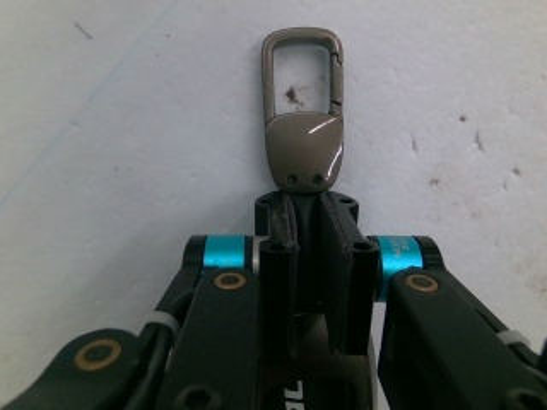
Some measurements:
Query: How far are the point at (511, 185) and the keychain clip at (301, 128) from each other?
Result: 7.7 cm
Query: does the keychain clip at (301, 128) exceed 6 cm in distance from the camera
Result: yes
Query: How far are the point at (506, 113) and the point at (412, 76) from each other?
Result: 3.3 cm
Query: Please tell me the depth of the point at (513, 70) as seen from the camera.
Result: 11.2 cm
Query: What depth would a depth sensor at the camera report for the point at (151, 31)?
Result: 9.6 cm
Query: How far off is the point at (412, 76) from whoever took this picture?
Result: 10.8 cm
